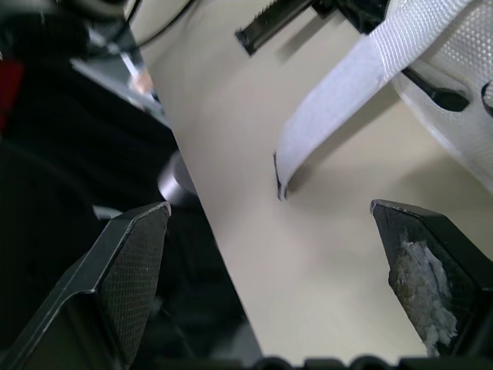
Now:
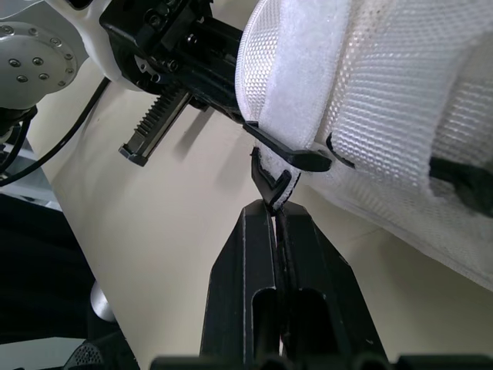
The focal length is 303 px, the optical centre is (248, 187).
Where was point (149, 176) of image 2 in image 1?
[250, 72]
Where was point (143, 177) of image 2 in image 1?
[244, 73]
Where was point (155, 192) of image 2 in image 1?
[253, 89]
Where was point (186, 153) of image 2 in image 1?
[288, 57]
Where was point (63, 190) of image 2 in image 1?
[162, 74]
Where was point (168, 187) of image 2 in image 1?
[267, 87]
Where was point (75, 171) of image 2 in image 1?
[175, 58]
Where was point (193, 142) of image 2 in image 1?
[302, 48]
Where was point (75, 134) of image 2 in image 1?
[180, 22]
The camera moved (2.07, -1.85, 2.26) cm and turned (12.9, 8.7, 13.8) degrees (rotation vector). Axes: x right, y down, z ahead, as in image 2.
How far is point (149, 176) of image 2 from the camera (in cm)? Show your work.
Same point in image 1: (250, 72)
Lens distortion: small
Corrected for the turn = (250, 72) rotated by (-12.9, -8.7, -13.8) degrees = (187, 151)
Disparity in x = 187 - 149 = 38 px
Pixels from centre = 187 - 248 = -61 px
Depth = (focal length × move right - pixels from centre × move ahead) / disparity = (303 × 2.07 - (-61) × 2.26) / 38 = (627.21 - (-137.86)) / 38 = 765.07 / 38 = 20.1 cm
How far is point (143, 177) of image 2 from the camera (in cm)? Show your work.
Same point in image 1: (244, 73)
Lens distortion: small
Corrected for the turn = (244, 73) rotated by (-12.9, -8.7, -13.8) degrees = (181, 153)
Disparity in x = 181 - 143 = 38 px
Pixels from centre = 181 - 248 = -67 px
Depth = (focal length × move right - pixels from centre × move ahead) / disparity = (303 × 2.07 - (-67) × 2.26) / 38 = (627.21 - (-151.42)) / 38 = 778.63 / 38 = 20.5 cm
